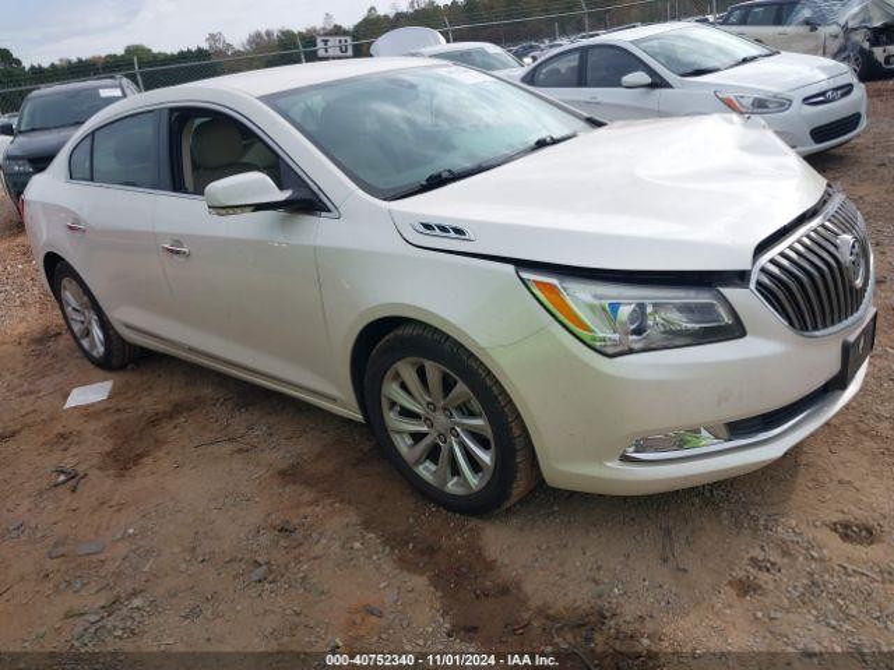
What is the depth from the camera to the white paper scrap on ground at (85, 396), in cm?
471.1
